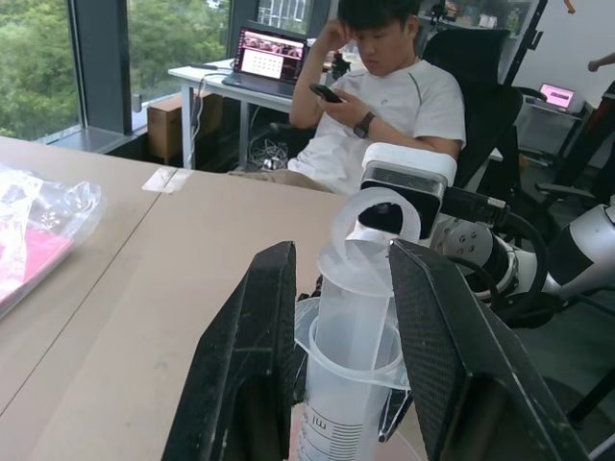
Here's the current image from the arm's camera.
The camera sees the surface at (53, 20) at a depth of 1.216 meters.
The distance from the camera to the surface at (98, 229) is 0.475 meters.
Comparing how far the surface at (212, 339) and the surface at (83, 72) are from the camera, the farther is the surface at (83, 72).
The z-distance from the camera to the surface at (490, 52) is 1.008 meters.
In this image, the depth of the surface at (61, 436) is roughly 0.267 meters.
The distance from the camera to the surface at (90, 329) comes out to 0.350 meters.
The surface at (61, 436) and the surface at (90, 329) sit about 0.103 meters from each other.
